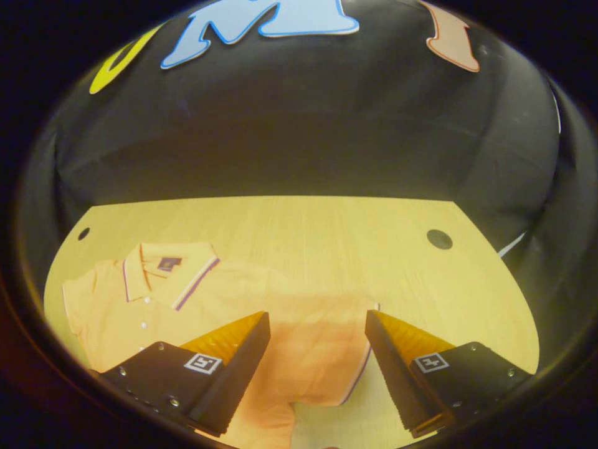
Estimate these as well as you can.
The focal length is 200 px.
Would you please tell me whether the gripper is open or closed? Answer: It is open.
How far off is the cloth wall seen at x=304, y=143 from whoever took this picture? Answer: Approx. 33.5 cm
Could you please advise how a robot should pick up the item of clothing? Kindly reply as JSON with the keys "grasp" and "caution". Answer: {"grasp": "Pinch a single edge of the fabric gently between the fingertips and lift slowly", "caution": "Avoid pulling on the buttons or dragging the fabric so it does not bunch up"}
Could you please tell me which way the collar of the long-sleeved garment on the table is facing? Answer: The garment on the table actually has short sleeves, and its collar is toward the far side of the table.
